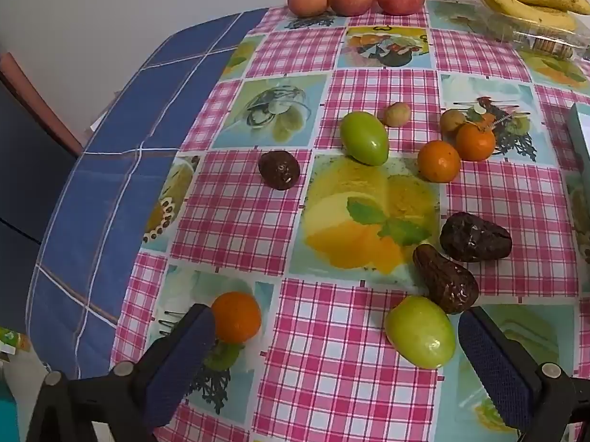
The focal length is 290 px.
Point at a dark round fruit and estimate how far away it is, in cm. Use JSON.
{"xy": [280, 170], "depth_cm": 23.3}
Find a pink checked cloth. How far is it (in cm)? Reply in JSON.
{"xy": [344, 352], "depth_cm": 18.9}
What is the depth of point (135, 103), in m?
0.396
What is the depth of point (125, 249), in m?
0.261
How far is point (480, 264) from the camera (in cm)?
20.0
